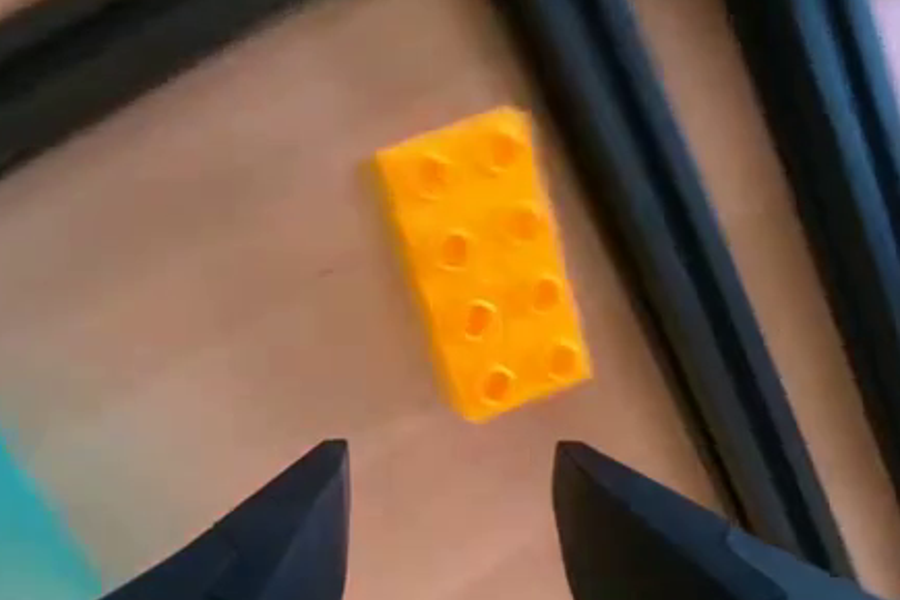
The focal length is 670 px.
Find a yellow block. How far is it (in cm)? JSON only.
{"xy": [485, 261], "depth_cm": 14.4}
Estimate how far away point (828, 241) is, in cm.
17.6
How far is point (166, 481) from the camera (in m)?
0.165
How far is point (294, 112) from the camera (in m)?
0.151
